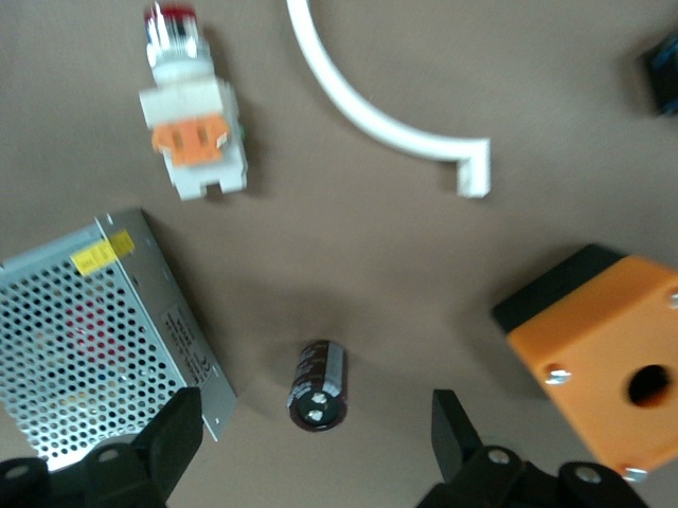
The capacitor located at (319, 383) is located 0.032 metres from the end effector's fingertips.
